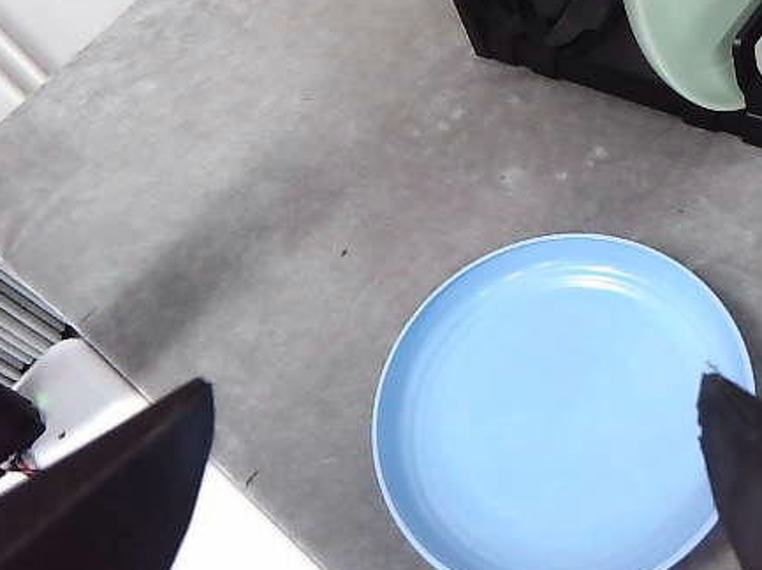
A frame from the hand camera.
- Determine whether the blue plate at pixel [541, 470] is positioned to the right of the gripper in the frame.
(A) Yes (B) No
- A
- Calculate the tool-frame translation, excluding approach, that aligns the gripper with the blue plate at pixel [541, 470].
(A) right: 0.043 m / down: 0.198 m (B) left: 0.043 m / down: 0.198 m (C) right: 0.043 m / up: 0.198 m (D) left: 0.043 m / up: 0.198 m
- A
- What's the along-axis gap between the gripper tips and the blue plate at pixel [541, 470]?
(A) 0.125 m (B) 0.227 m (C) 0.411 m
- B
